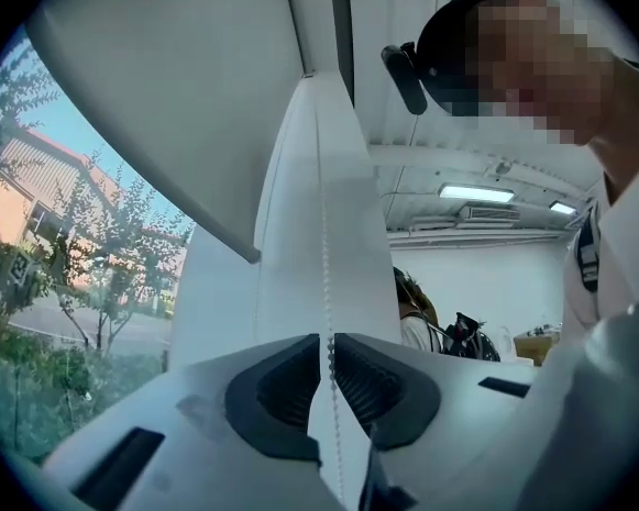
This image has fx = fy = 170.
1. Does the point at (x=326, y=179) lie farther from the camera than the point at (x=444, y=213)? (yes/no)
no
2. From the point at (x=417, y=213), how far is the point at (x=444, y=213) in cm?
51 centimeters
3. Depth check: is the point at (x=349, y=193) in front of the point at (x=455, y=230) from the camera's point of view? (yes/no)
yes
